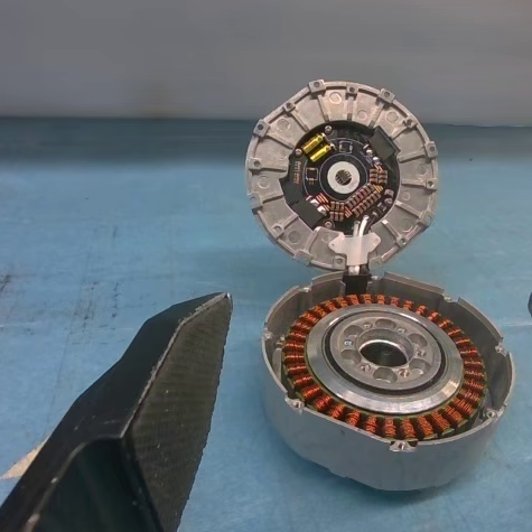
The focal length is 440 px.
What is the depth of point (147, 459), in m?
0.064
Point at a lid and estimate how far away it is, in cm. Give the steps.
Location: (342, 161)
Edge pixels: (286, 102), (398, 251)
Span in pixels = sqrt((398 - 286)^2 + (251 - 102)^2) = 186 px
Actual span ≈ 8.7 cm
Distance = focal length * actual span / span in pixels = 440 * 8.7 / 186 = 20.6 cm
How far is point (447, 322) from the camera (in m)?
0.189
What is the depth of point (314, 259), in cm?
20.3
